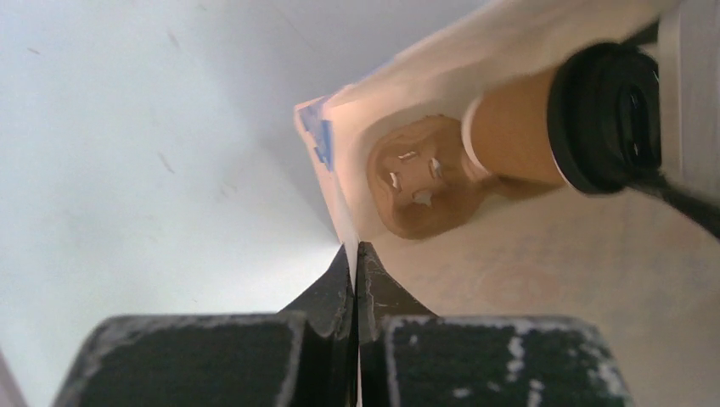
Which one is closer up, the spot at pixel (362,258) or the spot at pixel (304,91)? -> The spot at pixel (362,258)
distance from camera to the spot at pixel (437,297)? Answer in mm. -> ~389 mm
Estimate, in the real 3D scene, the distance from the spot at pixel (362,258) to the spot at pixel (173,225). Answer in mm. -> ~341 mm
